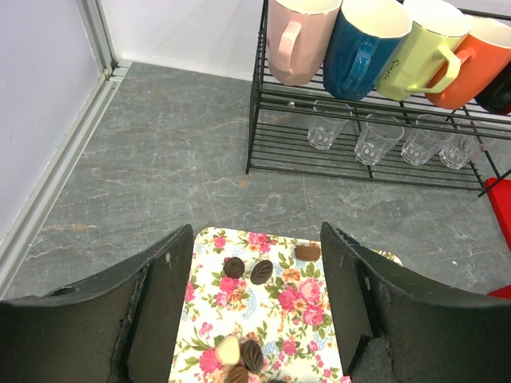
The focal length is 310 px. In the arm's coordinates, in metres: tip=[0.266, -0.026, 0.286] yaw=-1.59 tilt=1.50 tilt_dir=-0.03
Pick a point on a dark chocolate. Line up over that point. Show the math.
Dark chocolate: pixel (235, 266)
Going straight down, the gripper lands at: (228, 338)
Error right in the image ~ 0.004 m
Error up in the image ~ 0.086 m
Image right, in the arm's axes = (cos(yaw), sin(yaw)) = (cos(-1.59), sin(-1.59)) = (-0.019, -1.000)
Image up, in the arm's axes = (-sin(yaw), cos(yaw)) = (1.000, -0.019)
Move = error right * image right + error up * image up = 0.004 * (-0.019, -1.000) + 0.086 * (1.000, -0.019) = (0.086, -0.006) m
New position = tip + move = (0.266, -0.026) + (0.086, -0.006) = (0.352, -0.032) m
Distance to move = sqrt(0.086**2 + (-0.006)**2) = 0.086 m
Lined up already (within 0.02 m)? 0.086 >= 0.02, so no
